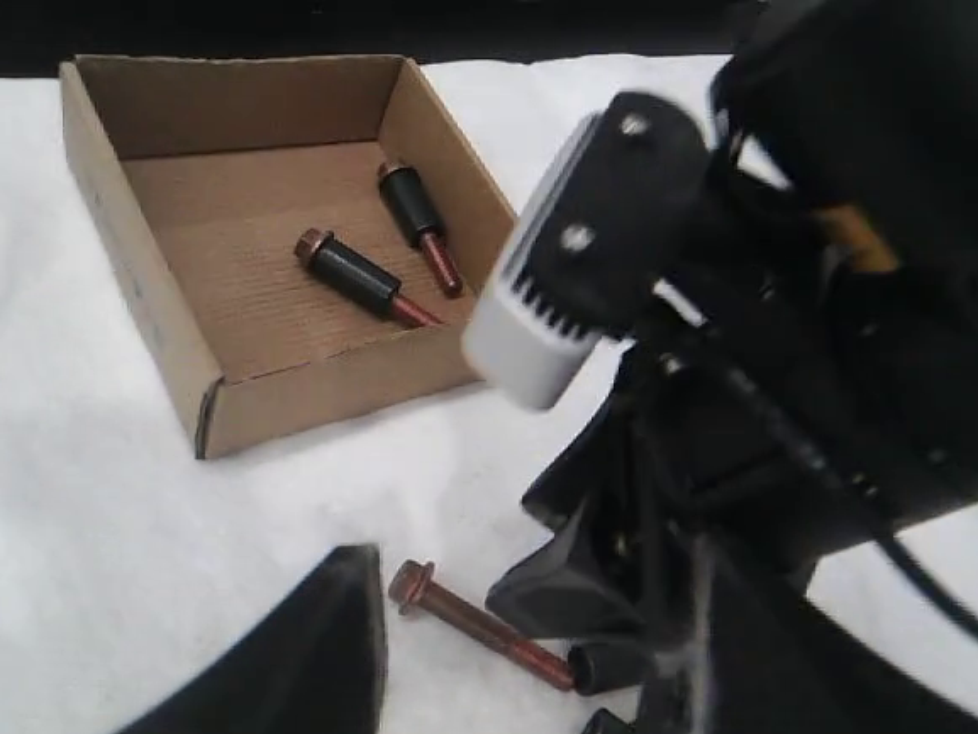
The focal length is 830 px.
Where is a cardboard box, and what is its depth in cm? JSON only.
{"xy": [139, 273], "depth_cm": 29.0}
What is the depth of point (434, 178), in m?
0.400
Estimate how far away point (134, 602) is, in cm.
25.8
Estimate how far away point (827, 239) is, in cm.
15.6
